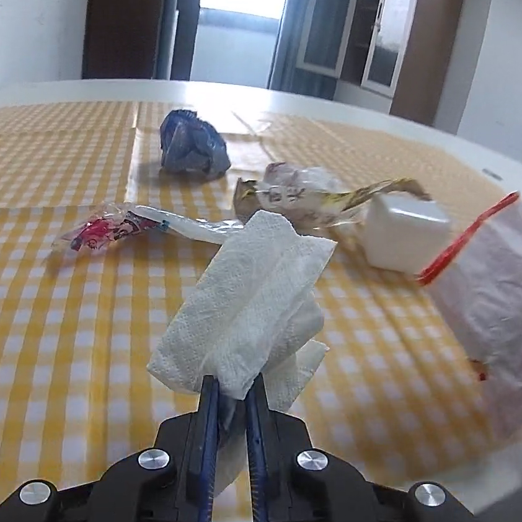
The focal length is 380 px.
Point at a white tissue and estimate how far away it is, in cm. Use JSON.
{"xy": [251, 318], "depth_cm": 12.8}
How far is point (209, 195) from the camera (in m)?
0.370
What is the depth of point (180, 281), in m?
0.255
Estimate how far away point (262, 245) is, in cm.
13.9
